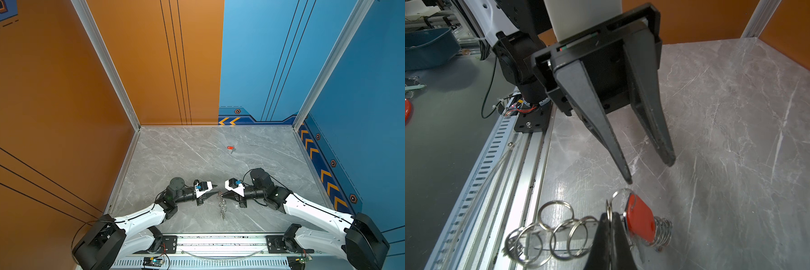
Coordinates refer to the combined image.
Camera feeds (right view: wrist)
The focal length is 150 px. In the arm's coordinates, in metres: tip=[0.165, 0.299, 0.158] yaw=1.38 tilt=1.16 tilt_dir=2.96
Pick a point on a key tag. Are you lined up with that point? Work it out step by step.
Key tag: pixel (640, 220)
Spot straight below the gripper: (611, 247)
Offset right in the image ≈ 0.024 m
Offset up in the image ≈ 0.004 m
Image right, in the arm's axes = (cos(yaw), sin(yaw)) = (cos(1.38), sin(1.38)) = (0.190, 0.982)
Image up, in the arm's axes = (-sin(yaw), cos(yaw)) = (-0.982, 0.190)
Move = offset right × image right + offset up × image up = 0.024 × (0.190, 0.982) + 0.004 × (-0.982, 0.190) = (0.001, 0.024) m
New position = tip + move = (0.165, 0.299) + (0.001, 0.024) = (0.166, 0.323) m
Distance to move = √(0.001² + 0.024²) = 0.024 m
Lined up (within 0.02 m)? 0.024 ≥ 0.02, so no
